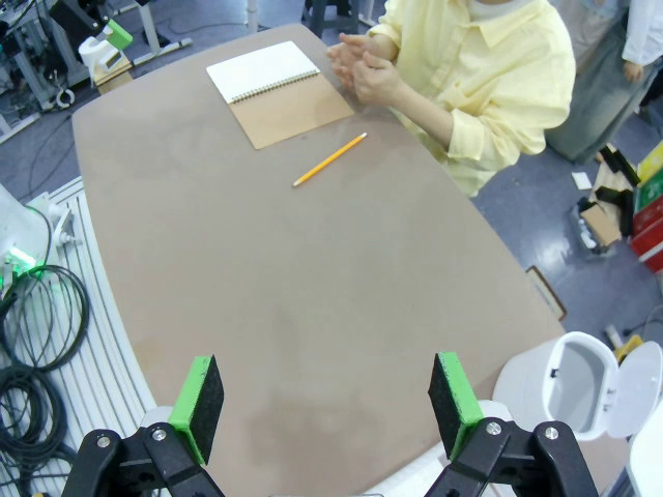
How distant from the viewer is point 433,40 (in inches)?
25.78

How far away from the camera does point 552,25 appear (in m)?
0.50

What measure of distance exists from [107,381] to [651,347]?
0.84 meters

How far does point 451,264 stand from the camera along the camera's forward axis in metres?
0.57

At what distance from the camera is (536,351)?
439 millimetres

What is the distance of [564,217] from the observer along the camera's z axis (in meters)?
1.78

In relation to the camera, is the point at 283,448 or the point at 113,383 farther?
the point at 113,383

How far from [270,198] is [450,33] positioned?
46.7 cm

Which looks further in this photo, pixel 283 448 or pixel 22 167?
pixel 22 167

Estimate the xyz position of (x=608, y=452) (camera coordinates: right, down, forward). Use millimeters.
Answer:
(472, 334, 452)

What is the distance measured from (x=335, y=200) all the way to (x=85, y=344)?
54.8 centimetres

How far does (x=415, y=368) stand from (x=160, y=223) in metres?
0.45

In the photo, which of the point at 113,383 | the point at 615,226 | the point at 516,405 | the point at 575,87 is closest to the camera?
the point at 516,405

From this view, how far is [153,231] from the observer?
559mm

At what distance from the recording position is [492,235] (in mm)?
605

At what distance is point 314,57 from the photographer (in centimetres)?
76.2

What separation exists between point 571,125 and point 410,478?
2076mm

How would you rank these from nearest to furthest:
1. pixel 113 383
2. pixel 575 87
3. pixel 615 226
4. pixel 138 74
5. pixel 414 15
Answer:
pixel 113 383 < pixel 414 15 < pixel 575 87 < pixel 615 226 < pixel 138 74

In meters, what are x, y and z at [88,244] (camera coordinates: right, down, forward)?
(-0.522, -0.026, 0.695)

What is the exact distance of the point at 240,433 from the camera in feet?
1.47

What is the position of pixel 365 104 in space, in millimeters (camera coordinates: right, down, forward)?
(62, -279, 649)

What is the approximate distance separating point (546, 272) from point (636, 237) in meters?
0.76

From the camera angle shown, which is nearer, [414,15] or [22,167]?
[414,15]
